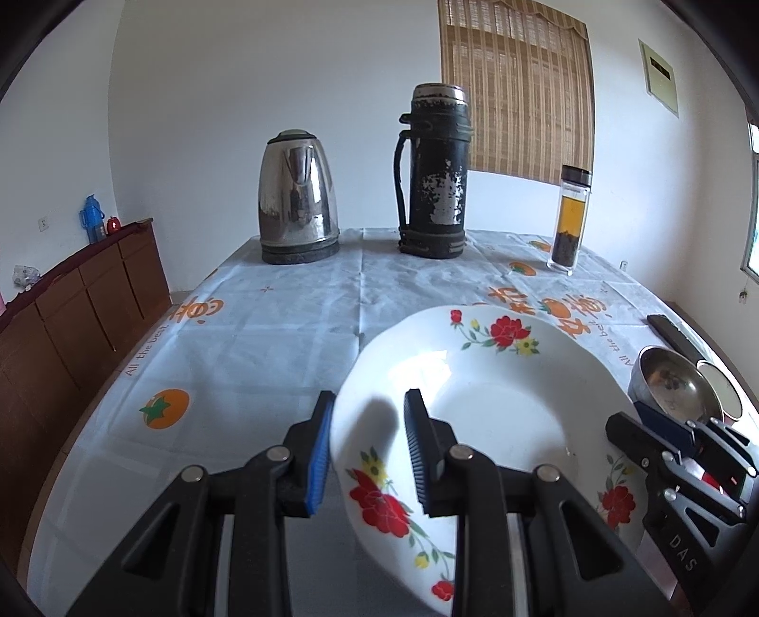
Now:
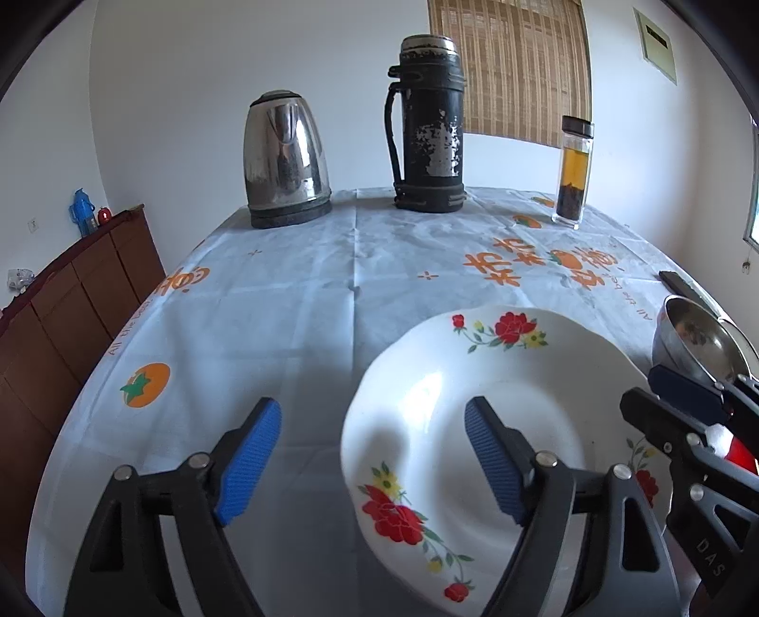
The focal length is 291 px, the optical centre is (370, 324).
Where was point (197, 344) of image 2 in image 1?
[215, 375]
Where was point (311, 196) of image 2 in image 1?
[321, 235]
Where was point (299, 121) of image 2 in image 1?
[313, 163]
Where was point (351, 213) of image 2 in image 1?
[357, 256]
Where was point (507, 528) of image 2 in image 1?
hidden
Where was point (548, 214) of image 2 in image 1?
[543, 260]
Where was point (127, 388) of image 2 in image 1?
[147, 410]
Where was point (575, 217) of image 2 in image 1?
[570, 263]
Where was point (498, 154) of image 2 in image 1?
[501, 192]
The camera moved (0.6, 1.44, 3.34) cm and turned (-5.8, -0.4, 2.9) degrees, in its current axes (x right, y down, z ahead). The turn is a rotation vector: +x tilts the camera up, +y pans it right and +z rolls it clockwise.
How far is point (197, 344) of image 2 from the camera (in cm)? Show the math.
Match in image 1: (215, 375)
Lens distortion: too large to triangulate
Depth ~ 23.3 cm
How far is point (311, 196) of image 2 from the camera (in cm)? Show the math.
Match in image 1: (321, 235)
Lens distortion: too large to triangulate
Depth ~ 46.5 cm
